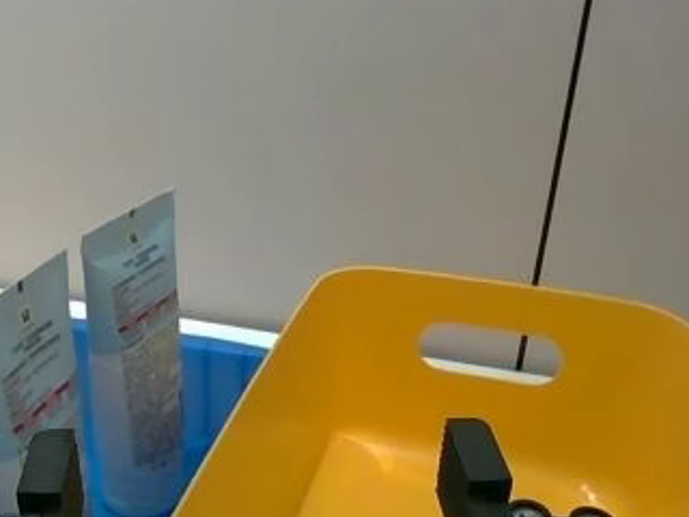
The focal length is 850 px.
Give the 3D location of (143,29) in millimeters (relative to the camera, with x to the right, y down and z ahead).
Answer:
(-143, -161, 603)

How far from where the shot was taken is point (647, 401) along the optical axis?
1.569ft

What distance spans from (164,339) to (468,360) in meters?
0.302

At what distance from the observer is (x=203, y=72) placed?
609mm

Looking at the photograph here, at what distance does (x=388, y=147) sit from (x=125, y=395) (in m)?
0.289

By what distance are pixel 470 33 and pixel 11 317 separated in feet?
1.218

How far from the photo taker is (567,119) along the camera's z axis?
0.584 meters

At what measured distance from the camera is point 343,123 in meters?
0.608

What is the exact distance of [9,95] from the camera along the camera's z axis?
64.3cm

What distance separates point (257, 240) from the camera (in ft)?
2.153

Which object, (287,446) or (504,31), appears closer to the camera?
(287,446)

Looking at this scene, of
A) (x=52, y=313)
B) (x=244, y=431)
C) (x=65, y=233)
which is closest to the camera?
(x=52, y=313)

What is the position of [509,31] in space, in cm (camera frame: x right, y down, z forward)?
(10.0, -14.0, 56.6)

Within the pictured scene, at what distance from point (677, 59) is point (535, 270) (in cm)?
16.0

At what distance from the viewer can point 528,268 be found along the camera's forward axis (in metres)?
0.627

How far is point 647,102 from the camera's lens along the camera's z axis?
0.569 m

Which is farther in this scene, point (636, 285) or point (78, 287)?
point (78, 287)

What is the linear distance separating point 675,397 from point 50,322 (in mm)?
313

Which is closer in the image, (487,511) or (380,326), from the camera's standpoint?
(487,511)

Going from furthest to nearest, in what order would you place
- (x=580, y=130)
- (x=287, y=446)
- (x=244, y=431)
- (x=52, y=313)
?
(x=580, y=130) > (x=287, y=446) > (x=244, y=431) > (x=52, y=313)

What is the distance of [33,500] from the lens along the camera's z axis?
15.3 centimetres

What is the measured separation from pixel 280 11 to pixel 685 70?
25.4 centimetres

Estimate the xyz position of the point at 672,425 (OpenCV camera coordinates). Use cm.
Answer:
(16.6, 8.6, 44.9)
